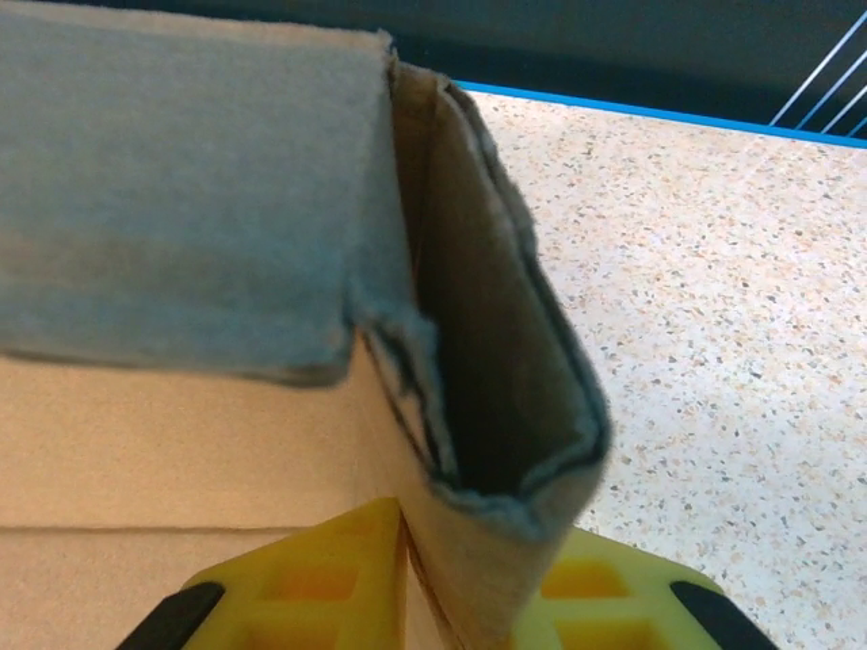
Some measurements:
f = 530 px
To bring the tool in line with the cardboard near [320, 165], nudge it left.
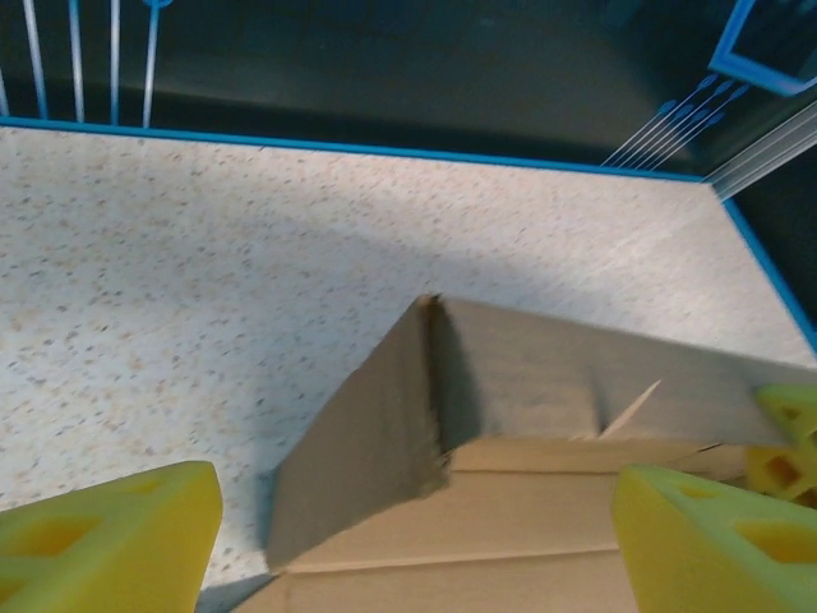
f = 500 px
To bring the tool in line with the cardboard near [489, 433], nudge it right.
